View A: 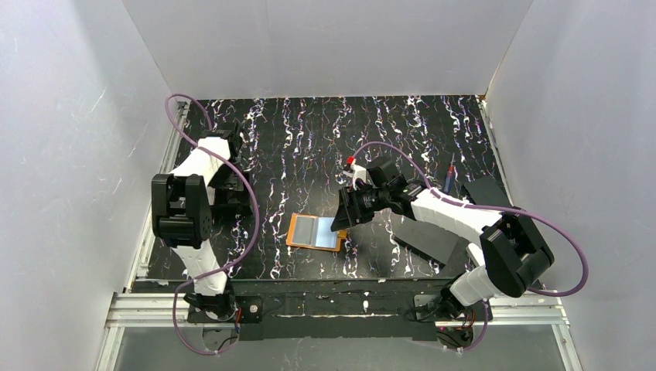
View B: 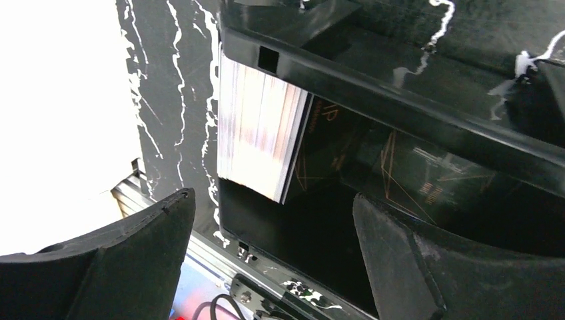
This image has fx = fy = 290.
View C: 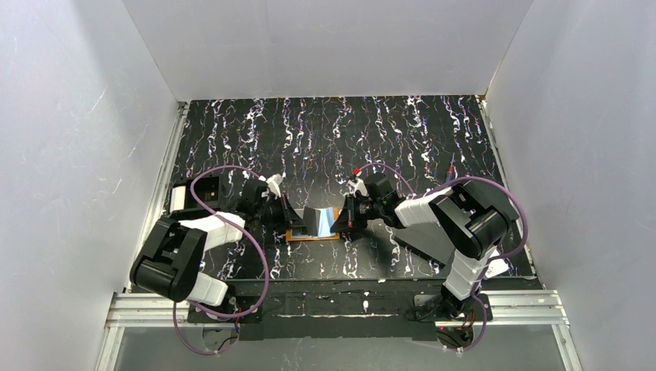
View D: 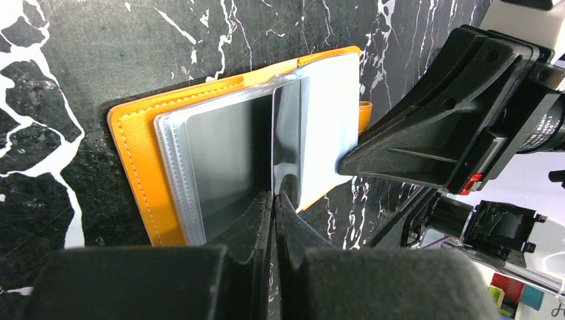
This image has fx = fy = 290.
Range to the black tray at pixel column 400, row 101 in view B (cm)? 7.7 centimeters or so.
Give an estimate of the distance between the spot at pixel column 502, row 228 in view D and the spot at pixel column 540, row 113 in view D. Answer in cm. Roughly 32.6 centimeters.
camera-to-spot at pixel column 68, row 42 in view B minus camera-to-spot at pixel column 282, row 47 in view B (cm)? The spot at pixel column 68, row 42 in view B sits 17.9 centimeters further back.
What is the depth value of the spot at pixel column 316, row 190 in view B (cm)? That's 18.3 centimeters.
